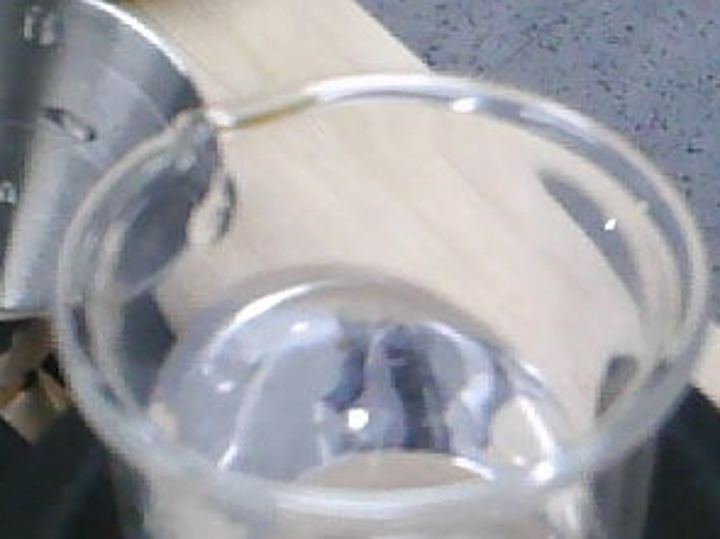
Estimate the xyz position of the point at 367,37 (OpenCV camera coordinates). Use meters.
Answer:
(0.002, -0.061, 0.309)

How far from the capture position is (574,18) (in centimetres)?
35.6

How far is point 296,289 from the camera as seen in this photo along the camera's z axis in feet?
0.491

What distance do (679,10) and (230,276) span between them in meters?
0.261

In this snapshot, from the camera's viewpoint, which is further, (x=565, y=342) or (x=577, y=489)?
(x=565, y=342)

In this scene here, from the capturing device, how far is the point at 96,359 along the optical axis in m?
0.115

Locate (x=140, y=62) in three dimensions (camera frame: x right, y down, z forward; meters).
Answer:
(-0.030, -0.028, 0.162)

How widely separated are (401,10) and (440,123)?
6.78 inches

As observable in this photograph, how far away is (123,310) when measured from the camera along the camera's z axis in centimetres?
13.2

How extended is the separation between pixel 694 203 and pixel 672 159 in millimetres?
15

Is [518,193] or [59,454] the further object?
[518,193]

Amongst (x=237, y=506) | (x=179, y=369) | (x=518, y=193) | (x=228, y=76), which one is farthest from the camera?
(x=228, y=76)

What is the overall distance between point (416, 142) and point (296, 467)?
5.2 cm

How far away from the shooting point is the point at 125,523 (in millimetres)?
103

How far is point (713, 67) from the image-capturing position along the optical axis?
0.361 metres

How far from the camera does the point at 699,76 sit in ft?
1.174

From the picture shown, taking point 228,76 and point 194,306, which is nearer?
point 194,306

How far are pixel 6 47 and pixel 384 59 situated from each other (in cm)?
16.0

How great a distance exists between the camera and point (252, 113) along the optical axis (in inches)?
6.52

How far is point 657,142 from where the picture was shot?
0.341m

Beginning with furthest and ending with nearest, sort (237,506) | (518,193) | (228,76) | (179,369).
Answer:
(228,76), (518,193), (179,369), (237,506)

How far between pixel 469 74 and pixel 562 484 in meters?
0.238

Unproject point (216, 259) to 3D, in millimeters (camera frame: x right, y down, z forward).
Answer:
(-18, -1, 151)
